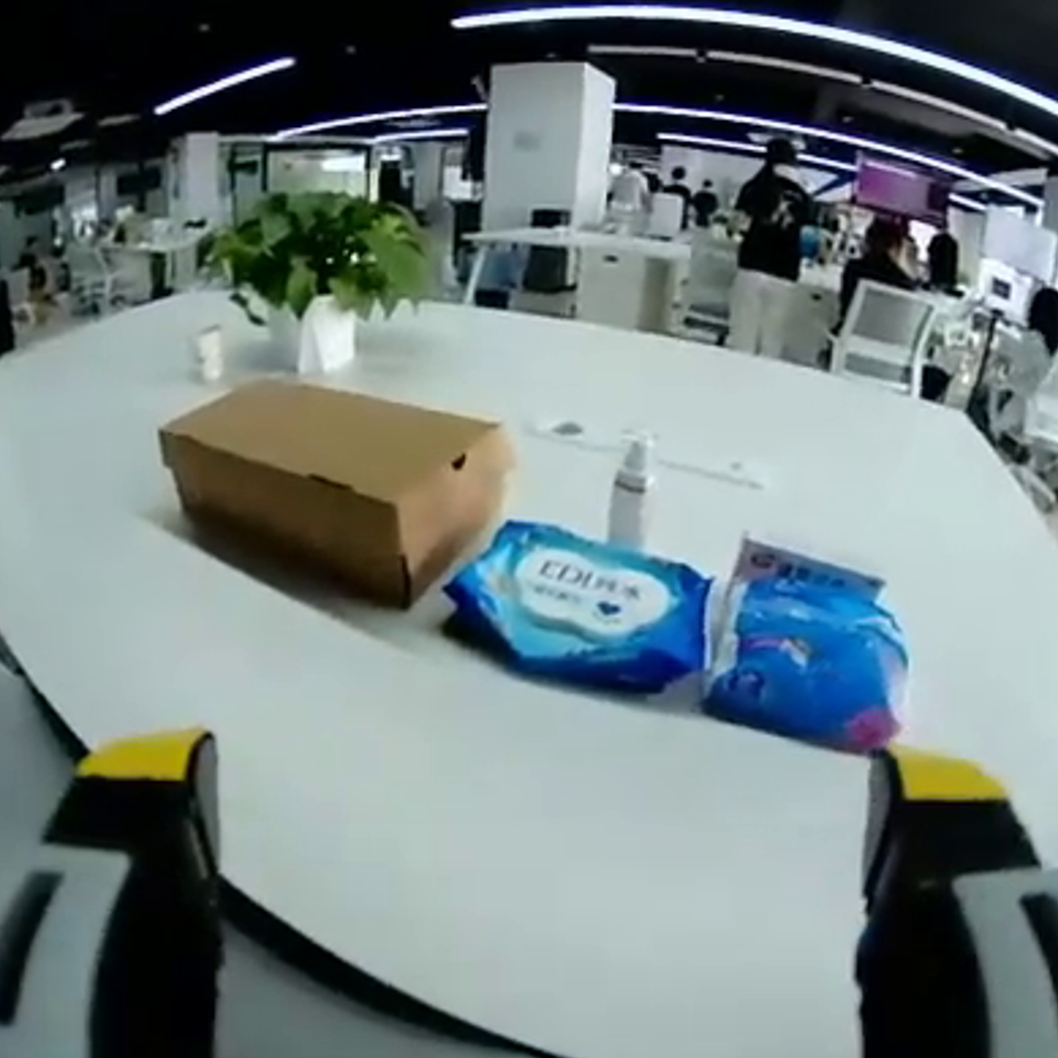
How far into the scene is the blue wipes pack at (583, 610), counting from the camera? Use a full sentence.
The camera depth at the blue wipes pack at (583, 610) is 38 centimetres.
Determine the length of the blue wipes pack at (583, 610). Use a full sentence.
The true length of the blue wipes pack at (583, 610), not its pixel size, is 17 centimetres.
Compare the depth of the plant at (311, 243) and the small box at (371, 488). Which is farther? Use a full sentence.
Between the plant at (311, 243) and the small box at (371, 488), the one lying at greater depth is the plant.
